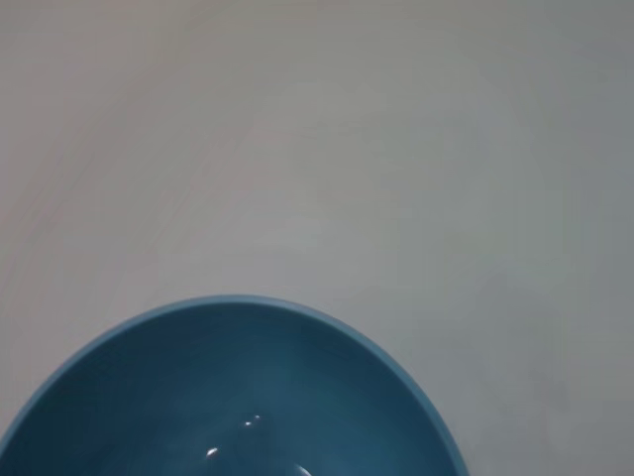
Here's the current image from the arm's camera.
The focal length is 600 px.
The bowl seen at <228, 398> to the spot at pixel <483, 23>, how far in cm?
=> 25.5 centimeters
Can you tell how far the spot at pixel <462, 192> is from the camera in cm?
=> 30.2 centimeters
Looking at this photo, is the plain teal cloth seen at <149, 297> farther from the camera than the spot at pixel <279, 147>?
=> I can't find the plain teal cloth in this picture.
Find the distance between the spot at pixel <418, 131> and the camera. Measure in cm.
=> 32.3 centimeters
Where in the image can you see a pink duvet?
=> I don't see any pink duvet in this image.
